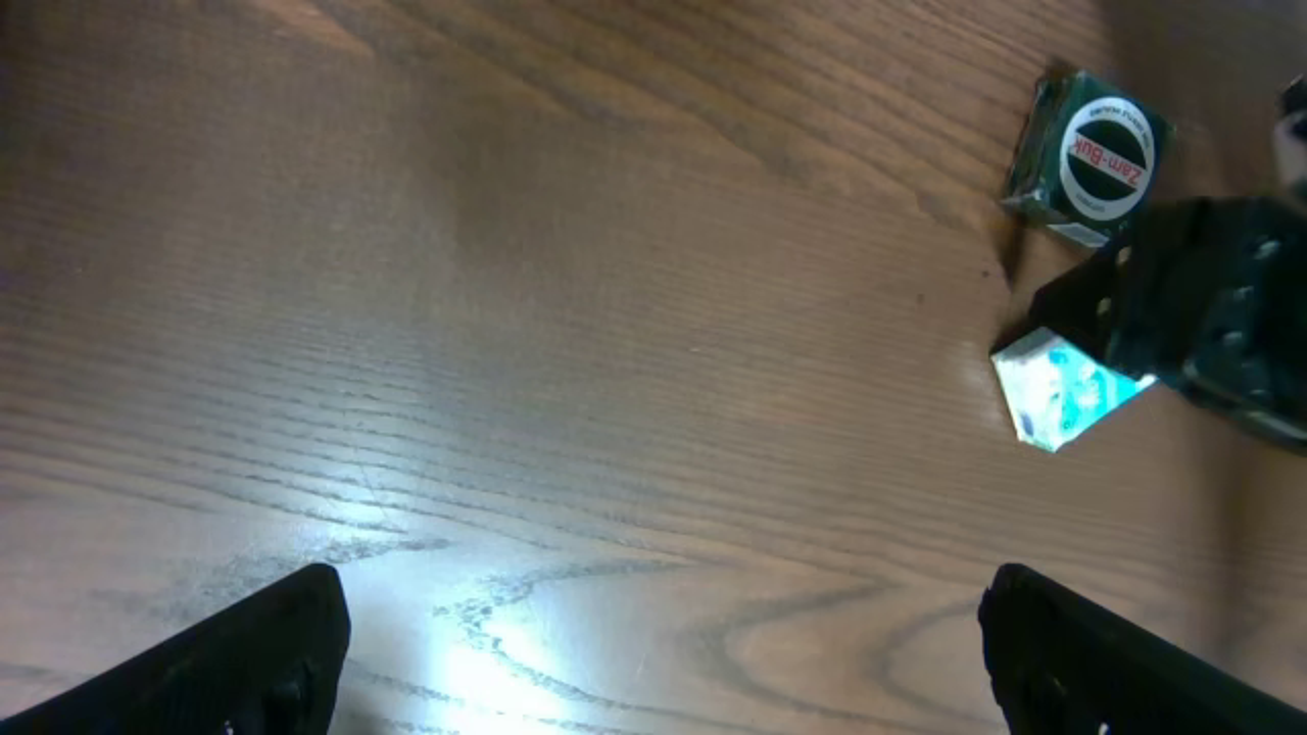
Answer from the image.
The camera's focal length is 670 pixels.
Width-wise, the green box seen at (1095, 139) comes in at 6.7cm.
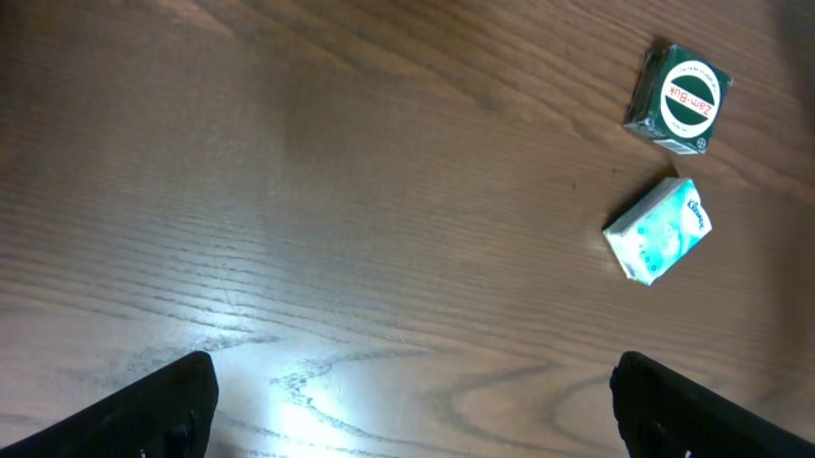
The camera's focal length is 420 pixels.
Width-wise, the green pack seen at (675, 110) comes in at 6.8cm.
